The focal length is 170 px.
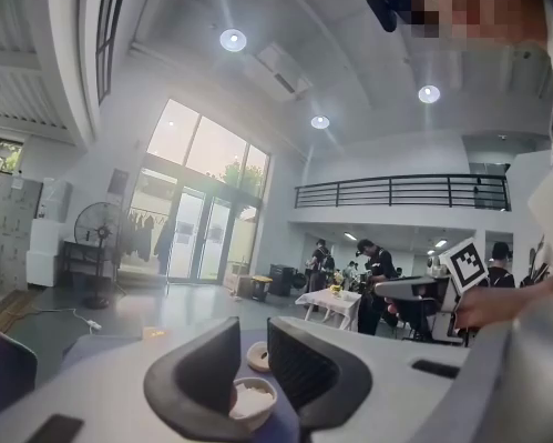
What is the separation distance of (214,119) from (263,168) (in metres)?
2.217

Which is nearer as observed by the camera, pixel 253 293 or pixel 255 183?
pixel 253 293

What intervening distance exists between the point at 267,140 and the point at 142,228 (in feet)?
15.748

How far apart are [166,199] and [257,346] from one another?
12.189 feet

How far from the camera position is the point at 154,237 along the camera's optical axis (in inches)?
117.10

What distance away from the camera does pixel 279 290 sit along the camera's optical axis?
479.2 cm

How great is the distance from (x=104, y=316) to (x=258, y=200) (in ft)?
16.143

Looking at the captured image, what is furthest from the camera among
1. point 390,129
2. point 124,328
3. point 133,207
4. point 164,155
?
point 390,129

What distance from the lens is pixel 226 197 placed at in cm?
456.5

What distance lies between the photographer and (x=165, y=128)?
123.84 inches

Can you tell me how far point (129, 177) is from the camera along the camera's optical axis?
2449 millimetres

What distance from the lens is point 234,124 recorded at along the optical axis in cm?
468.4

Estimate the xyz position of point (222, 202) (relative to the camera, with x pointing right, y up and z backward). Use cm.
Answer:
(-149.5, 54.3, -446.5)

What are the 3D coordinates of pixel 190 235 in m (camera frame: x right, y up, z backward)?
(-2.127, -0.334, -3.759)

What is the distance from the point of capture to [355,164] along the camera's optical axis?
207.66 inches

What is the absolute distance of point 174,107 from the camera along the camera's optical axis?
10.664 ft

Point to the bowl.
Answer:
(252,398)
